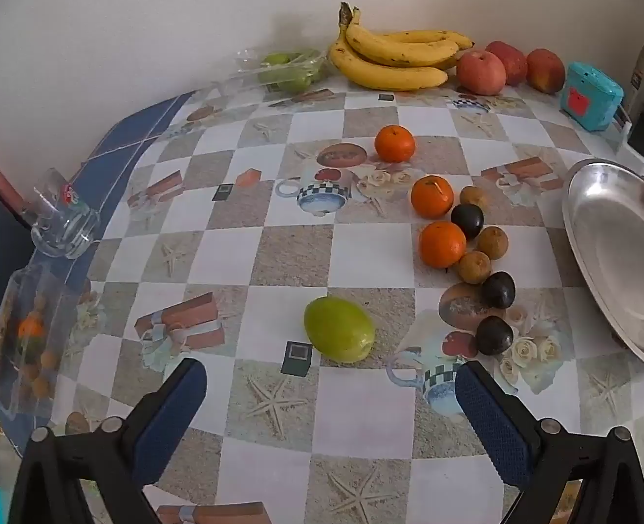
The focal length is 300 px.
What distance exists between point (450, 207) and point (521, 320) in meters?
0.107

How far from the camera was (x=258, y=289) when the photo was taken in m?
0.238

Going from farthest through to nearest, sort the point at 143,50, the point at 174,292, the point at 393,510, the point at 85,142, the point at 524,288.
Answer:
the point at 85,142 > the point at 143,50 > the point at 174,292 > the point at 524,288 > the point at 393,510

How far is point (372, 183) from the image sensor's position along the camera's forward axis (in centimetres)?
27.4

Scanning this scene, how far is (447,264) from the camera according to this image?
0.660 feet

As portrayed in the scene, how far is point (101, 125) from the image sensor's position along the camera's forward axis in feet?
1.850

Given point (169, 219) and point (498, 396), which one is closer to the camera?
point (498, 396)

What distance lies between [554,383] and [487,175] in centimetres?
19.9

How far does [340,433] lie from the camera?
172mm

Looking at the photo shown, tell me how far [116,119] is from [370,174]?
2.223 ft

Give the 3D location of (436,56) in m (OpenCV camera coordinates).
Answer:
(0.150, -0.277, 0.312)

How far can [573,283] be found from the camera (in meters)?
0.185

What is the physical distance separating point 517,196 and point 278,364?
25.8cm

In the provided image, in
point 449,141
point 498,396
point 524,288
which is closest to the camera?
point 498,396

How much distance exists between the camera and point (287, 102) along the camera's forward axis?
0.385m

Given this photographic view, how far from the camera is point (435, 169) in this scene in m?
0.271

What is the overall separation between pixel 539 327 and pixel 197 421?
26.7 centimetres

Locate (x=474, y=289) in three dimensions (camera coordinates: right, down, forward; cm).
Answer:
(11.4, 2.0, 20.4)

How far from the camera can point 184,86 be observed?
1.638ft

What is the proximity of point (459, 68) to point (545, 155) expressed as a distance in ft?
0.563

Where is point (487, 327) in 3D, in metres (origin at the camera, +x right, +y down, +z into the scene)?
(0.109, 0.042, 0.173)

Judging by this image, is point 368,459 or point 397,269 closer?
point 368,459

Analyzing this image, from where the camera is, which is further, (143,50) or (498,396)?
(143,50)
